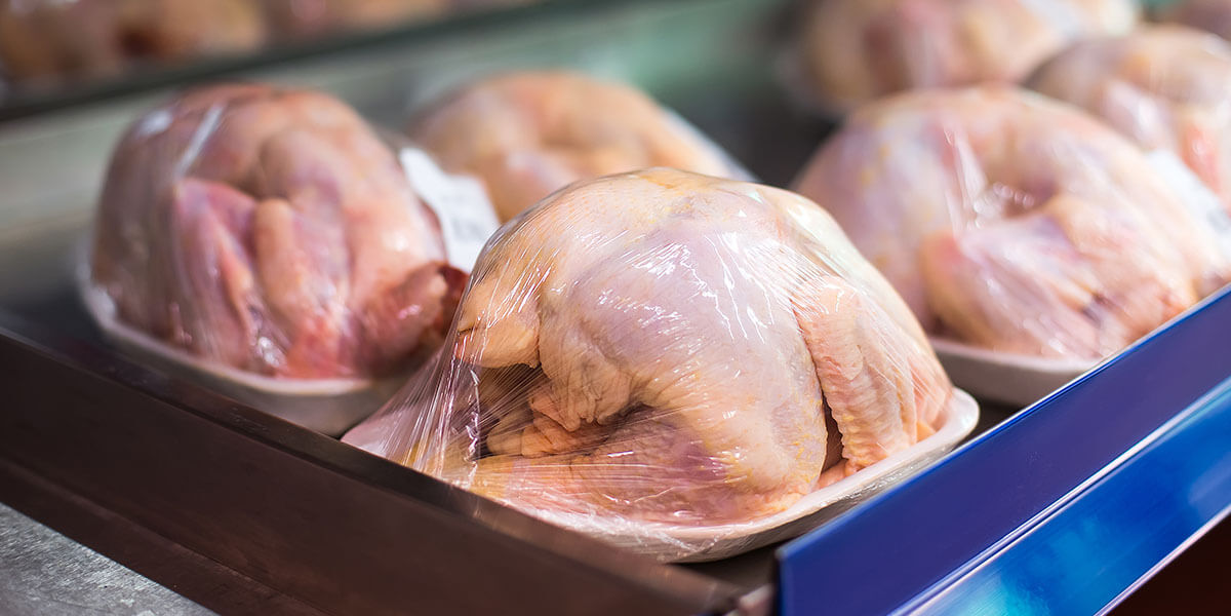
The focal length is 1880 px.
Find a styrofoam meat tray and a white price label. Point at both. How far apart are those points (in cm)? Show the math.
Styrofoam meat tray: pixel (747, 531), depth ≈ 72.5 cm
White price label: pixel (453, 207), depth ≈ 92.0 cm
Difference across the image ≈ 18.8 cm
Depth difference = 92.0 - 72.5 = 19.5 cm
Distance = √(difference across the image² + depth difference²) = √(18.8² + 19.5²) = 27.1 cm
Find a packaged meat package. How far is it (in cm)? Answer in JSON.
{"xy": [673, 370], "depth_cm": 72.1}
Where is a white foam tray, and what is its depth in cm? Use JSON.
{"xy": [239, 383], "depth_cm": 86.1}
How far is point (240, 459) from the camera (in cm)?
72.4
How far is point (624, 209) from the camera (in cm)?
75.6
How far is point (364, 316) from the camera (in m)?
0.871
